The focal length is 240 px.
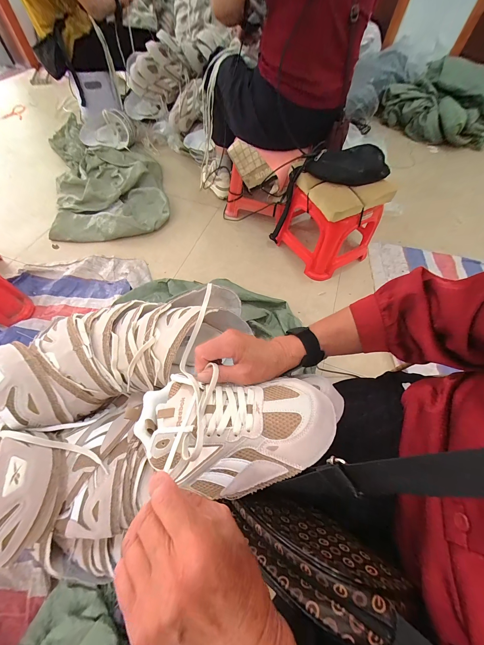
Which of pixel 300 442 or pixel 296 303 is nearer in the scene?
pixel 300 442

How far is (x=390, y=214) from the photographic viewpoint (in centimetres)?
113.6

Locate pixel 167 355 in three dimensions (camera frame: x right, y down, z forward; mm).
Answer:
(-109, 49, 357)

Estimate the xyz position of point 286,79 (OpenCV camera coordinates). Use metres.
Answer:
(0.130, -0.713, 0.717)

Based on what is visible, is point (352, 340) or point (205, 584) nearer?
point (205, 584)

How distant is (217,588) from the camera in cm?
14.8

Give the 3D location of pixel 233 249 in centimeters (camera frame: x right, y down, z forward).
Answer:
(-3.6, -30.7, 102.9)

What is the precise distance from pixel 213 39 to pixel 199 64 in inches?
12.31

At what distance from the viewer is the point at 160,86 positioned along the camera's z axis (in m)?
1.202

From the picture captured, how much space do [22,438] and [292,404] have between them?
1.126ft

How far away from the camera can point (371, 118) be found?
1400 millimetres

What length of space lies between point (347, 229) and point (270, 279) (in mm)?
319

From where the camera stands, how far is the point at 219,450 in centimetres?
26.5

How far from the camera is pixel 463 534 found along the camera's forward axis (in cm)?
18.8

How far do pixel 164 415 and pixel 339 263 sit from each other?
0.865m

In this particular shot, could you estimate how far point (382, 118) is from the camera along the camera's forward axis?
1.409m

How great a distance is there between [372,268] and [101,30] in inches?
76.20

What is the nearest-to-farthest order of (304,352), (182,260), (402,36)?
(304,352)
(182,260)
(402,36)

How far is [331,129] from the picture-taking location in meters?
0.823

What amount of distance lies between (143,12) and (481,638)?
2.509 m

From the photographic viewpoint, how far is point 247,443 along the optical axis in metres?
0.265

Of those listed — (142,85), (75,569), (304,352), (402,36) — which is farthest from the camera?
(402,36)

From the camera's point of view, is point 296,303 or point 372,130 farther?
point 372,130
